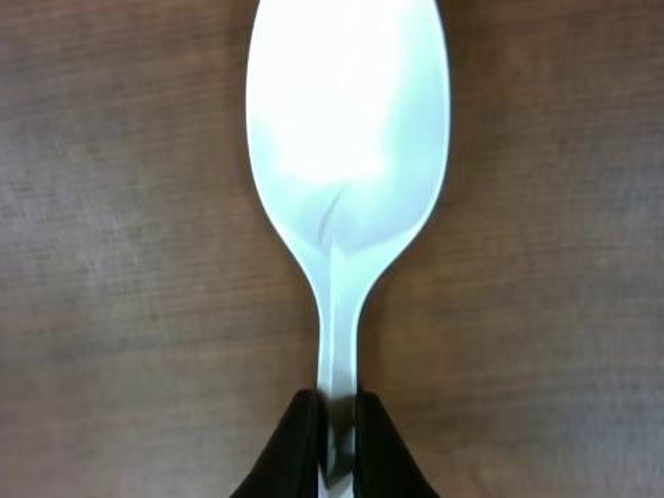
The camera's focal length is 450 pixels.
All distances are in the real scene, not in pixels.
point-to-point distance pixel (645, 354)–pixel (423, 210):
2.3 inches.
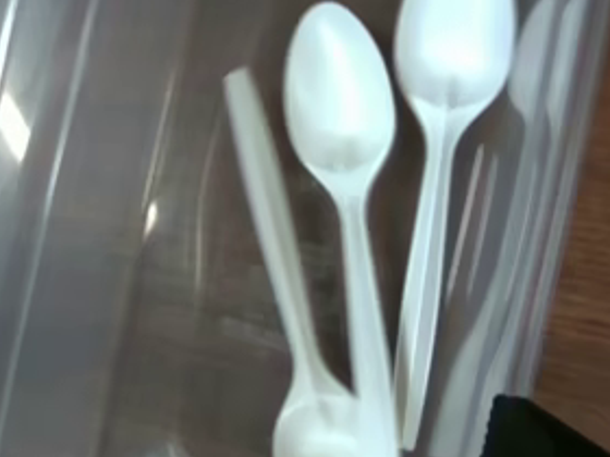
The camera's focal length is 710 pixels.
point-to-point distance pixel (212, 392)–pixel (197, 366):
0.4 inches.
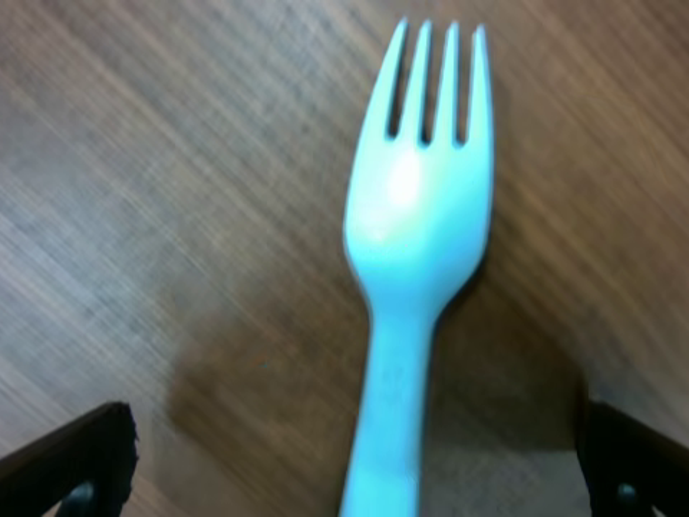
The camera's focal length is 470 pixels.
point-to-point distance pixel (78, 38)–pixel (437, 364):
4.0 inches.
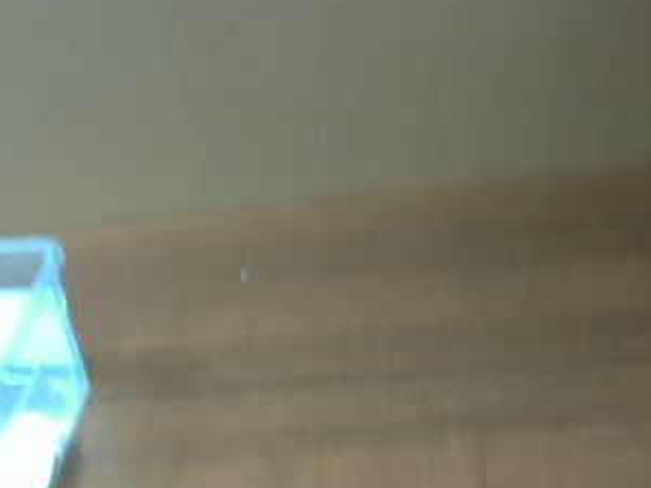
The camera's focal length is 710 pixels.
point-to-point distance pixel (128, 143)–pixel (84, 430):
10.2 inches.
